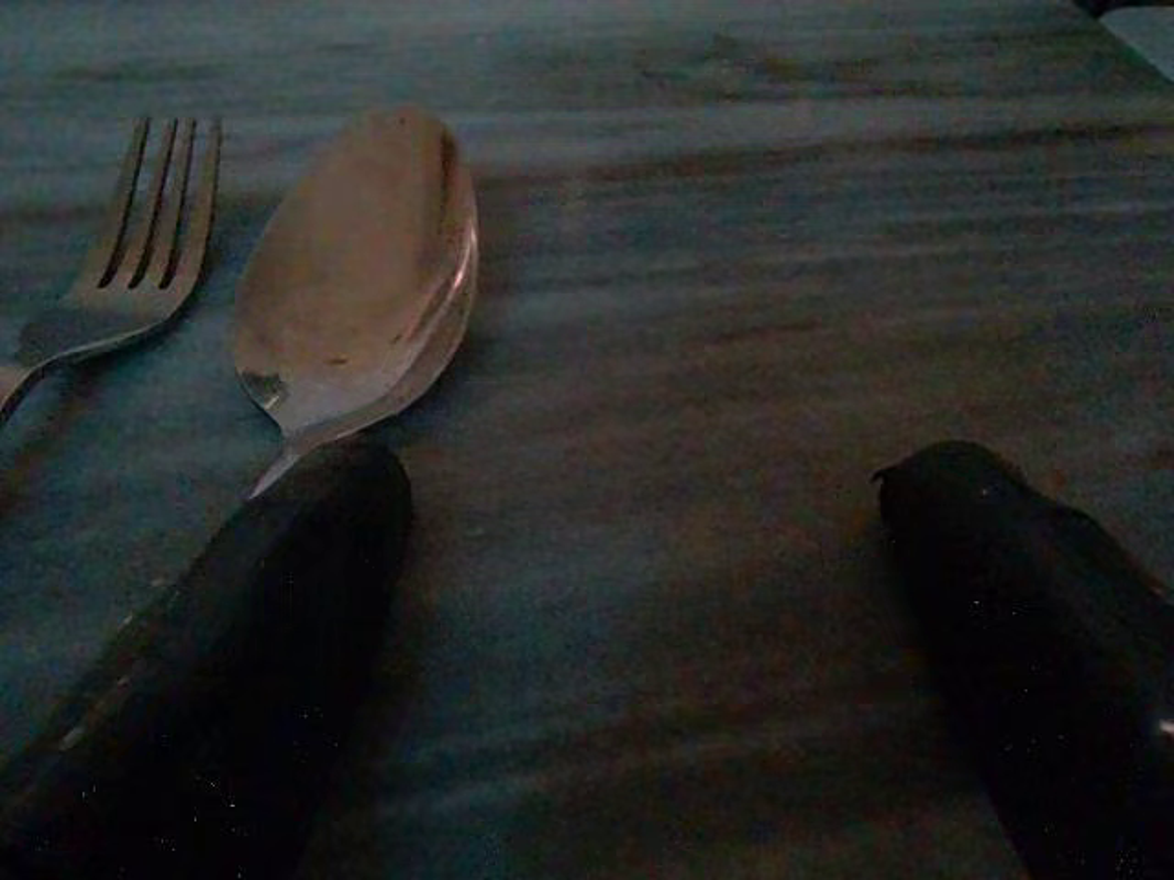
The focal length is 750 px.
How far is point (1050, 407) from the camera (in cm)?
11.7
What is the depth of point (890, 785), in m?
0.079
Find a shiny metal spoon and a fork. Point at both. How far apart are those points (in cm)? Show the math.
Shiny metal spoon: pixel (356, 288), depth ≈ 12.1 cm
Fork: pixel (136, 279), depth ≈ 12.7 cm
Offset across the image ≈ 4.0 cm
Depth offset = 12.7 − 12.1 = 0.6 cm
Straight-line distance = √(offset across the image² + depth offset²) = √(4.0² + 0.6²) = 4.0 cm
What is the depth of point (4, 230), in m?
0.140
